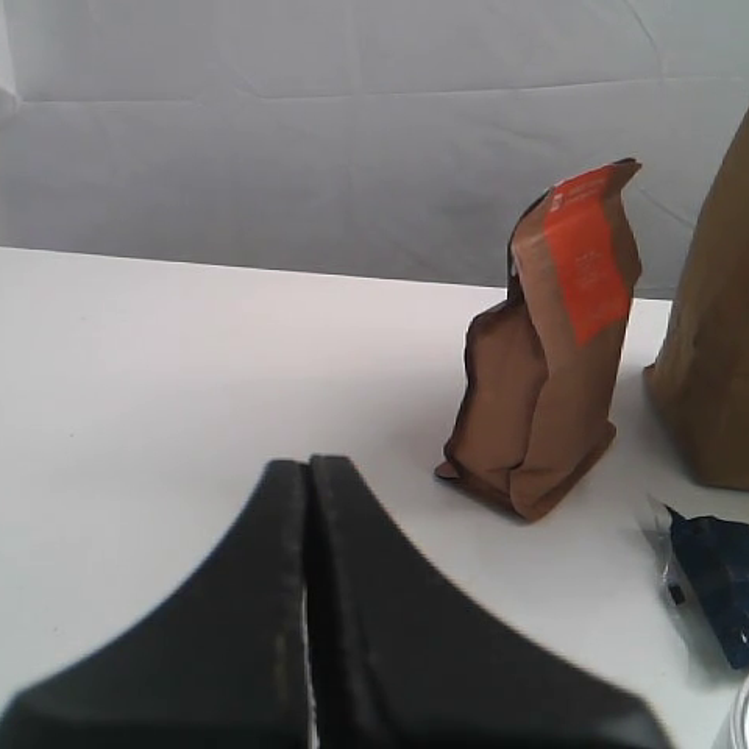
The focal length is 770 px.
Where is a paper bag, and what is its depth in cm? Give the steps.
Location: (542, 354)
Endpoints: (513, 507), (587, 173)
Apparent span = √((587 − 513)² + (507 − 173)²) = 342 px
True span ≈ 17.2 cm
Distance = focal length × true span ÷ apparent span = 770 × 17.2 ÷ 342 = 38.7 cm
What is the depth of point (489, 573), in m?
0.375
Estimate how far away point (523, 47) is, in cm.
75.9
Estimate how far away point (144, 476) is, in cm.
42.8
